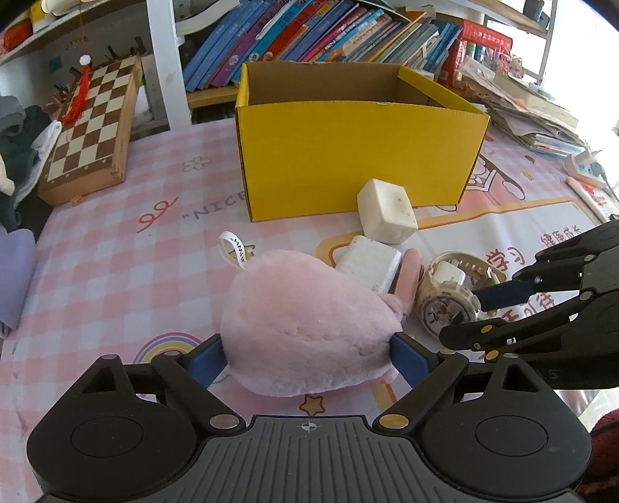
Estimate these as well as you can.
How far back from the pink plush toy at pixel (305, 329) is the folded chessboard at pixel (92, 128) along the optical axis? Use inches. Roughly is fine. Number only.
Answer:
7
Q: distance between the pink plush toy at pixel (305, 329) and the folded chessboard at pixel (92, 128)? Use inches. Roughly is fine. Number only.
Answer:
17
What depth would a depth sensor at the camera report for the surface at (413, 219)? Use inches. Roughly is fine. Number only.
Answer:
10
Need depth of the surface at (146, 291) from the camera. Use inches. Roughly is fine. Number only.
Answer:
9
how far away is the surface at (539, 152) from the camera in this shot
Use inches. Roughly is fine. Number only.
Answer:
18
The surface at (525, 331) vs the surface at (88, 243), which is nearer the lens?
Answer:
surface at (525, 331)
Identify whichever of the surface at (126, 230) and the surface at (214, 328) lies farther from the camera.
Answer:
surface at (126, 230)
